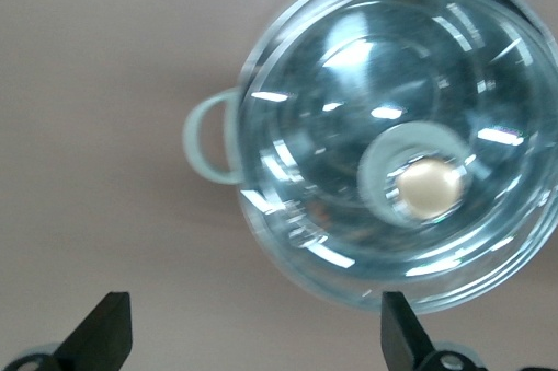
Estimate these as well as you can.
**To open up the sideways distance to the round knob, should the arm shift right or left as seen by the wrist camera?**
left

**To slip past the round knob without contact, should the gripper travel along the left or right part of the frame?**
left

